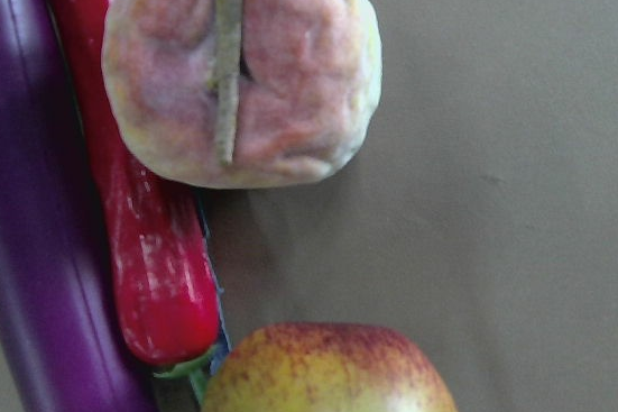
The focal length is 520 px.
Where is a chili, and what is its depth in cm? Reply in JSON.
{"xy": [130, 211], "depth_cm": 16.5}
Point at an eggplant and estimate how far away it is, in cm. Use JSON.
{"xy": [6, 234], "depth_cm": 15.3}
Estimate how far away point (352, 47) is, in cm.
12.6
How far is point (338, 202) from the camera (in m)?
0.188
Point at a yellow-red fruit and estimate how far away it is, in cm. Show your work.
Location: (331, 384)
Endpoints: (211, 378), (441, 378)
Apparent size = 441 - 211 = 230 px
Actual size ~ 6.3 cm
Distance = focal length * actual size / apparent size = 520 * 6.3 / 230 = 14.2 cm
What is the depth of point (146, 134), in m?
0.134
